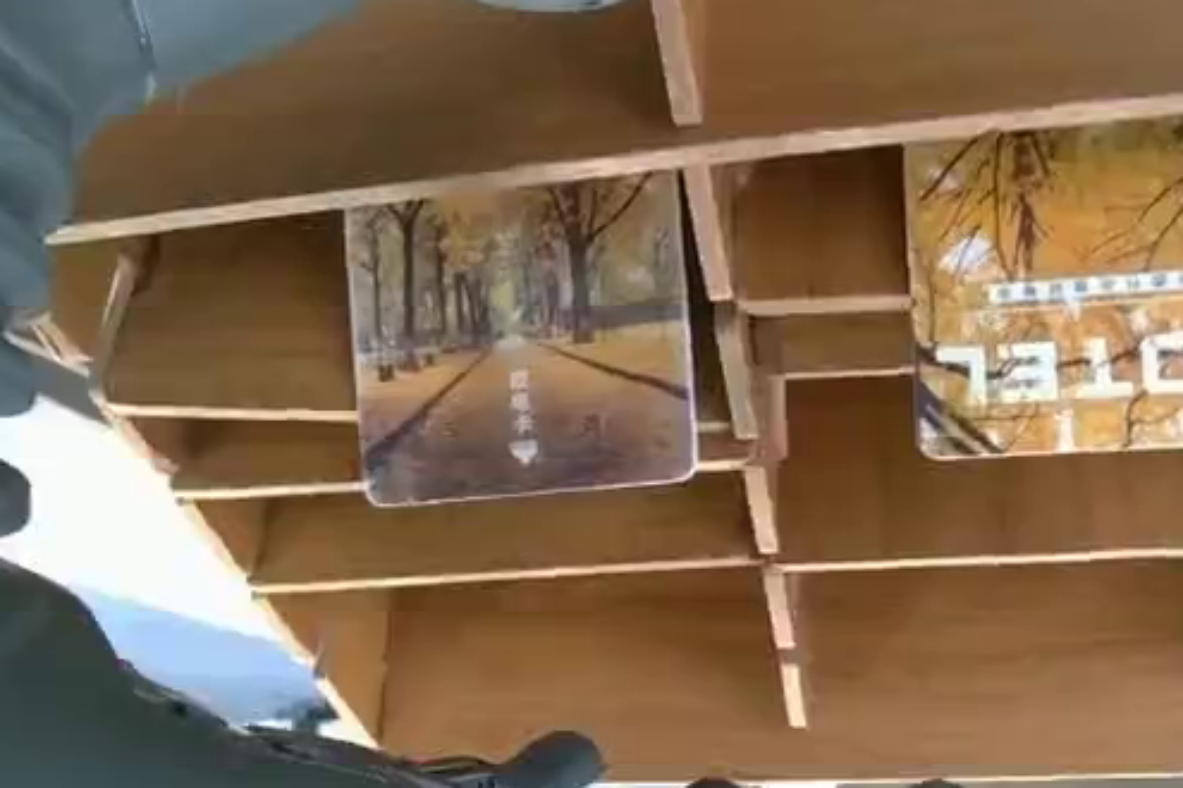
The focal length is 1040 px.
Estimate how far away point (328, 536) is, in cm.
21.4
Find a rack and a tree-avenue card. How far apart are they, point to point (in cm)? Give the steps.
Rack: at (1052, 655), depth ≈ 23.5 cm
Tree-avenue card: at (517, 330), depth ≈ 17.1 cm
Difference across the image ≈ 12.5 cm
Depth difference = 23.5 − 17.1 = 6.4 cm
Total distance = √(difference across the image² + depth difference²) = √(12.5² + 6.4²) = 14.0 cm
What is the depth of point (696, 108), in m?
0.139
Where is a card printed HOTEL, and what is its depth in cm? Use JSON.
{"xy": [1122, 287], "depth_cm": 14.6}
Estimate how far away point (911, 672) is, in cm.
24.0
